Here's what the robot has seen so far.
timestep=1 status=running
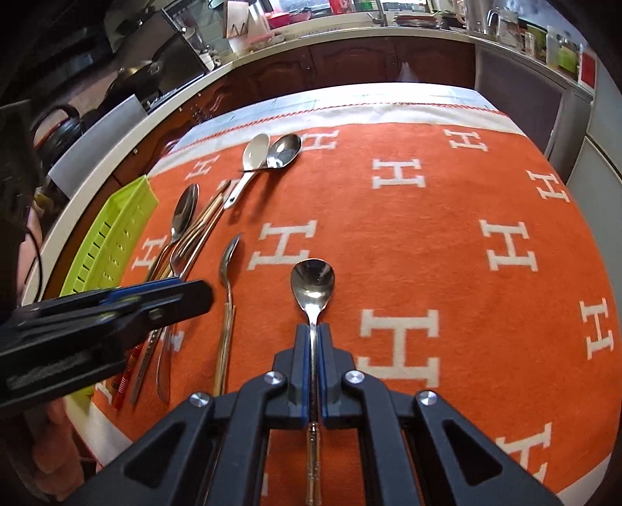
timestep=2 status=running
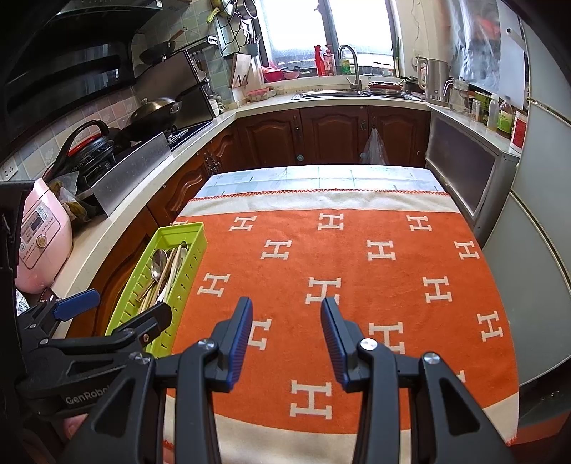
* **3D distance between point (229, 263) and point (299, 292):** 135 mm
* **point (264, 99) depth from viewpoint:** 1217 mm
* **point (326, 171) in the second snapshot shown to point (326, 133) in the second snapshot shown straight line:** 665 mm
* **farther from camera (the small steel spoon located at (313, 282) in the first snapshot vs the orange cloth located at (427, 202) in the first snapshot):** The orange cloth
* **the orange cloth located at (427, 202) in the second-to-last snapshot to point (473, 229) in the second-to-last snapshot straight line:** 43 mm
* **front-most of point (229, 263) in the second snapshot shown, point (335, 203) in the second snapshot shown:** Point (229, 263) in the second snapshot shown
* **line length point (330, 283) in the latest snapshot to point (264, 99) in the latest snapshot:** 1392 mm
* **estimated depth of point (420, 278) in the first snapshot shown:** 137 mm
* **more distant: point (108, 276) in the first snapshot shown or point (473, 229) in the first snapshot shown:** Point (108, 276) in the first snapshot shown
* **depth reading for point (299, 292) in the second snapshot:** 303 mm
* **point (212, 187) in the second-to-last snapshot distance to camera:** 255 mm
